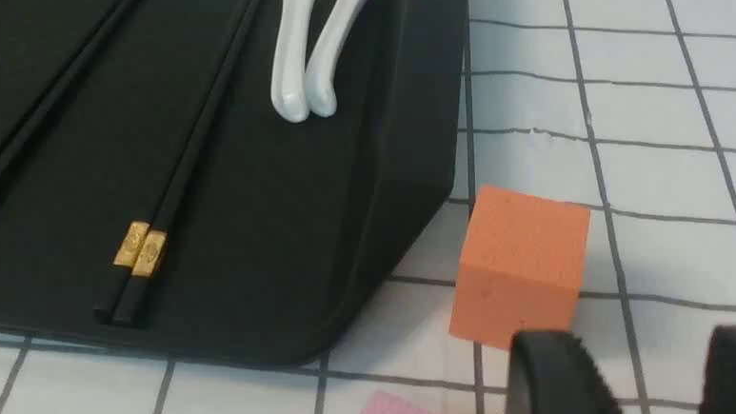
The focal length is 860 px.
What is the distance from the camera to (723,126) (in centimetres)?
36.8

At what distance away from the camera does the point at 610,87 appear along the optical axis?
15.23 inches

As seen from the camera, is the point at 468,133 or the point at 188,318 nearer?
the point at 188,318

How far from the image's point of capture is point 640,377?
28.0 centimetres

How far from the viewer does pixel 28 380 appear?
0.272 meters

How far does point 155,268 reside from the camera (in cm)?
29.8

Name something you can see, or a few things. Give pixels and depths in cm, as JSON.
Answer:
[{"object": "orange cube", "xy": [522, 266], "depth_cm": 25.8}]

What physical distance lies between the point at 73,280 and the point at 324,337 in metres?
0.096

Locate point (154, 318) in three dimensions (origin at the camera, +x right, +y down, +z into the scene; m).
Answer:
(-0.072, 0.038, 0.286)

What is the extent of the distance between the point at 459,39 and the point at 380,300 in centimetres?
12.6

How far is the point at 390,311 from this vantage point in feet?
0.950

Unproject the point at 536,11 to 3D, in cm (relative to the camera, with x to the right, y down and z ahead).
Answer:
(8.2, -9.5, 42.9)

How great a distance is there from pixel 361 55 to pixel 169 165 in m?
0.105

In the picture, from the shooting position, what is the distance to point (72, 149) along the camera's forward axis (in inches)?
13.60

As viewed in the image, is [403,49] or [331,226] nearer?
[331,226]

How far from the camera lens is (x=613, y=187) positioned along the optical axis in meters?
0.341

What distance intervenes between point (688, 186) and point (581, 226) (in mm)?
93

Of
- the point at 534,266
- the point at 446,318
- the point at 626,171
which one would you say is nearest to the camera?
the point at 534,266
